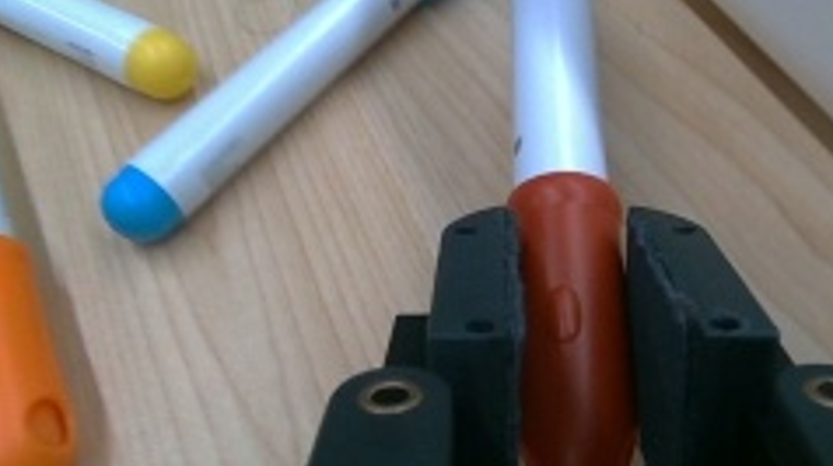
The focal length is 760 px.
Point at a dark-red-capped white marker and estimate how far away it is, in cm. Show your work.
Pixel: (565, 204)
Edges: (512, 193), (609, 188)
Apparent size = sqrt((609 - 512)^2 + (193 - 188)^2) = 97 px
Actual size: about 1.5 cm
Depth = focal length * actual size / apparent size = 760 * 1.5 / 97 = 11.8 cm
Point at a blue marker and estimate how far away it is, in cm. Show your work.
Pixel: (190, 159)
Edges: (291, 29), (333, 75)
Apparent size = sqrt((333 - 291)^2 + (75 - 29)^2) = 62 px
Actual size: about 1.3 cm
Depth = focal length * actual size / apparent size = 760 * 1.3 / 62 = 15.9 cm
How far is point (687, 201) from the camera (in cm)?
16.0
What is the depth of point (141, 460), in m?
0.13
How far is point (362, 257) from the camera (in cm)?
15.0
